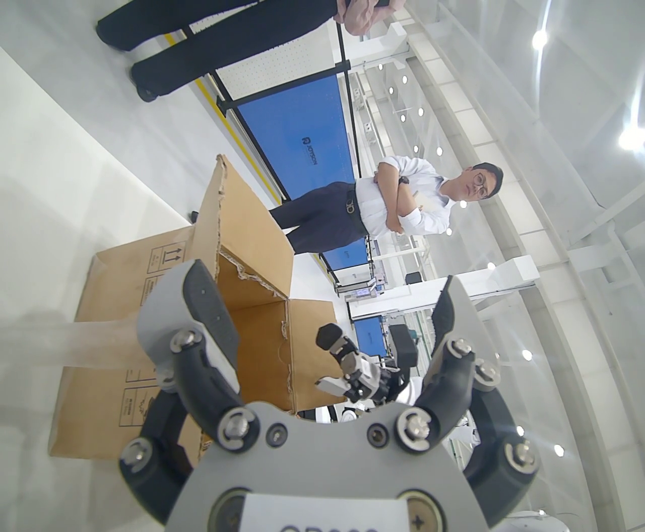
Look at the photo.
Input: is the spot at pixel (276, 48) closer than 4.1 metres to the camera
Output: Yes.
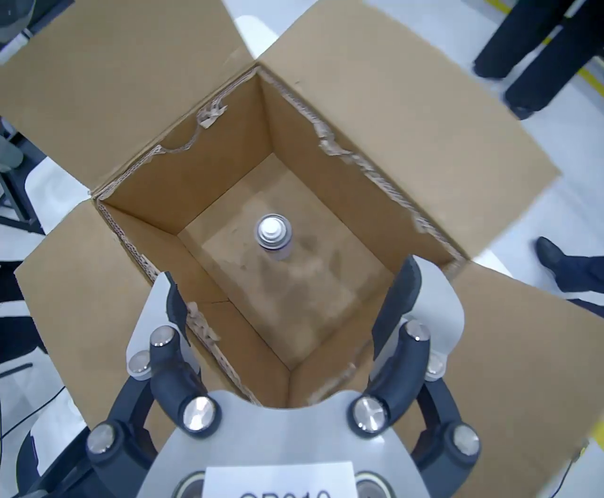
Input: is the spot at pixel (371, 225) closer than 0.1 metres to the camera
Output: No.
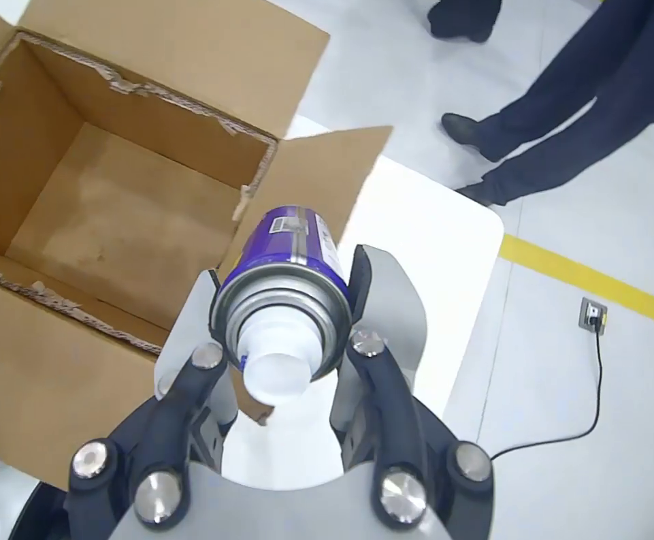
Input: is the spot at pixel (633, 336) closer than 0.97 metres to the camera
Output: No.
